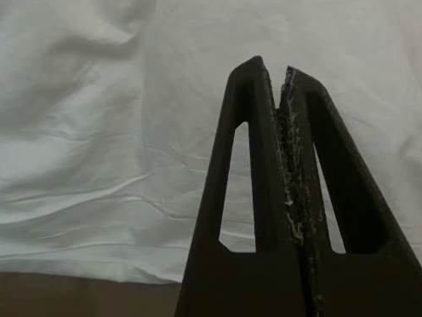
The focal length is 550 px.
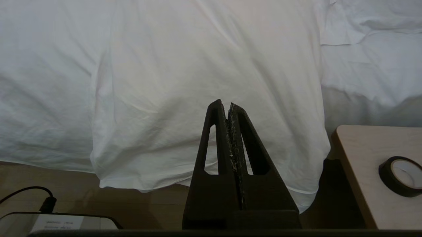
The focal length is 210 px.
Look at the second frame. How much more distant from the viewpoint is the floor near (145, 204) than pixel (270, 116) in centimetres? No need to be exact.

The gap is 43 cm.

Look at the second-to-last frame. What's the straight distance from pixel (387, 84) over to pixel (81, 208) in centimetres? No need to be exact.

Somewhere around 20 cm.

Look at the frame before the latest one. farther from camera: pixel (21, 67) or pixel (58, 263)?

Pixel (58, 263), it's more distant.

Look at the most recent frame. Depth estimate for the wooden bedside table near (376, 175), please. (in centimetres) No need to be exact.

32 cm, roughly.

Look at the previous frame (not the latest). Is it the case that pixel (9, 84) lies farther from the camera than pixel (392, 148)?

yes

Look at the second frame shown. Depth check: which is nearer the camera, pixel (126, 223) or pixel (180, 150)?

pixel (180, 150)

